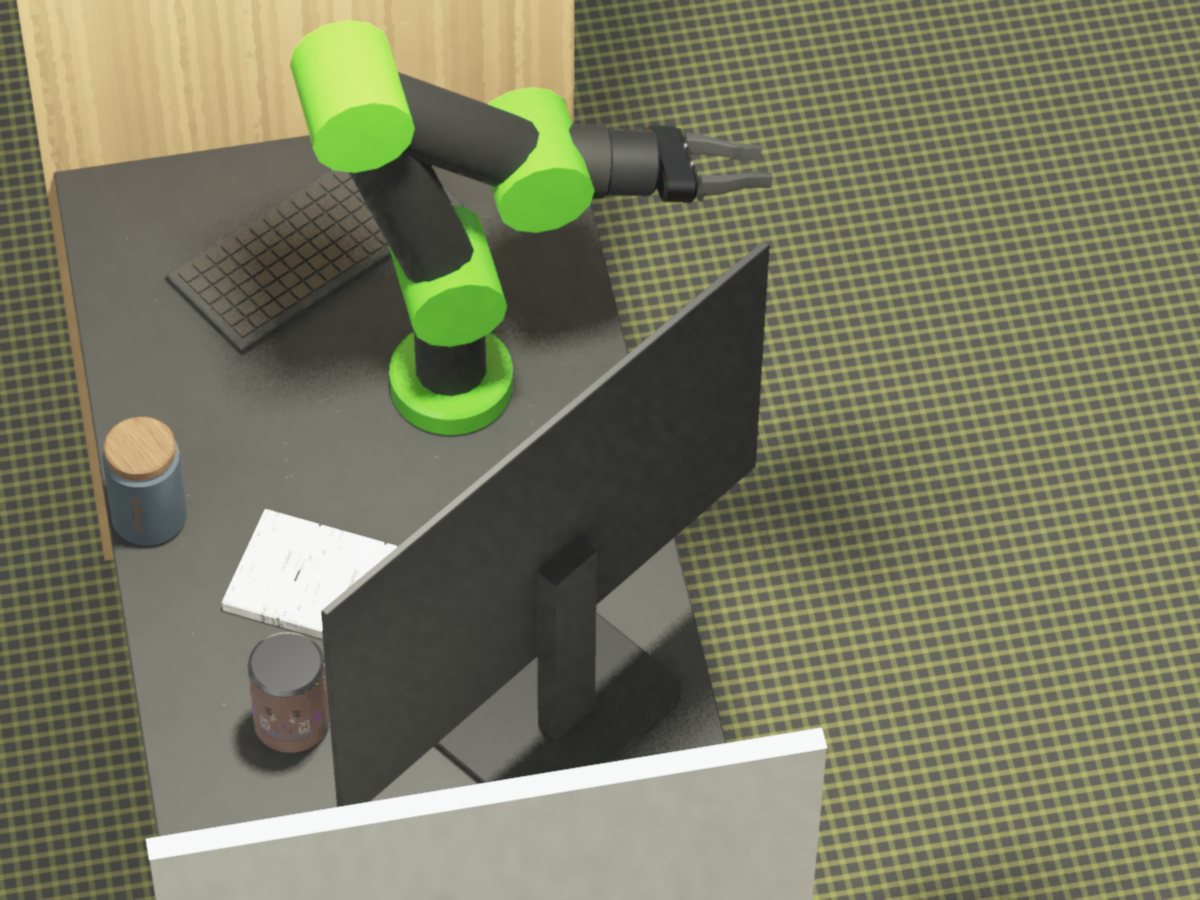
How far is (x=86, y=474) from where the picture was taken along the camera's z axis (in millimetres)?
5221

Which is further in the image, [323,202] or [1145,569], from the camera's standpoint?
[1145,569]

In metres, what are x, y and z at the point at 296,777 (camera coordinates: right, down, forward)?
(-0.295, 0.319, 4.104)

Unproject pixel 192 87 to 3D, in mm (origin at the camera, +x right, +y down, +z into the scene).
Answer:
(-433, -385, 4482)

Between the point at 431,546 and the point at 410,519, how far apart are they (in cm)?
57.3

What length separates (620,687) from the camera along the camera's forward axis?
415.5 centimetres

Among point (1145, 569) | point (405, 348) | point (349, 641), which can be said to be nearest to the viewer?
point (349, 641)

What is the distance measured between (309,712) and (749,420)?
51.0cm

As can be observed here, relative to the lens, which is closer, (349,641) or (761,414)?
(349,641)

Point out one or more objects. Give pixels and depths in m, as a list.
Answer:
- jar [144,481]: 4.173 m
- monitor [537,563]: 3.905 m

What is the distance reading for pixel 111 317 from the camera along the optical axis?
443.3 centimetres

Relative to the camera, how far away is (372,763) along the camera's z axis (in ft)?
12.760

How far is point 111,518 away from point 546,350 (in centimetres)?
49.3

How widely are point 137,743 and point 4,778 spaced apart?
6.33 inches

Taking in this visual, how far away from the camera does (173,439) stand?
164.73 inches

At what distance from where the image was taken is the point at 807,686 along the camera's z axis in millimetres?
5047

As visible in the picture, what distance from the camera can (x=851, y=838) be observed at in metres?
4.924

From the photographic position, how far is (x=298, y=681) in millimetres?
4038
